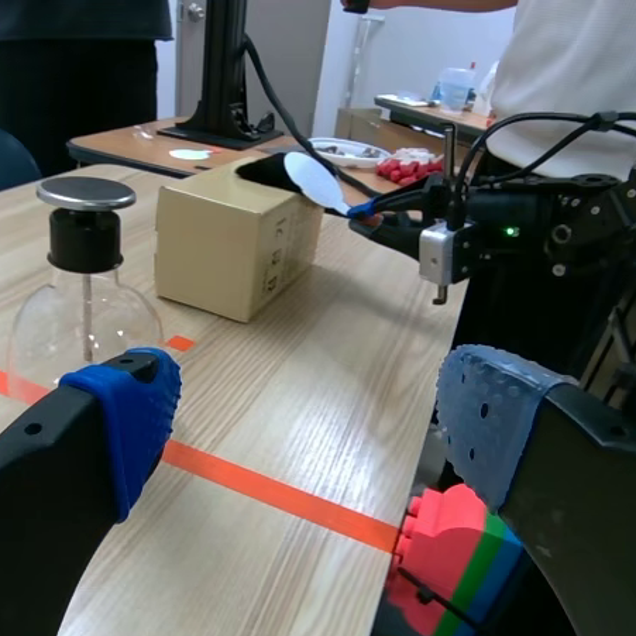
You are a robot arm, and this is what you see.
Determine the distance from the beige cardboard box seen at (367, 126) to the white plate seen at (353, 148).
123.2 centimetres
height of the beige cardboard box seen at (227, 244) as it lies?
10.4 centimetres
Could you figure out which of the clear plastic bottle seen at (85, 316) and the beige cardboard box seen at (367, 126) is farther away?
the beige cardboard box
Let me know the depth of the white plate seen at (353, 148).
113.8 centimetres
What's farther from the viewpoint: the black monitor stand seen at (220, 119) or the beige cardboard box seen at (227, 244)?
the black monitor stand
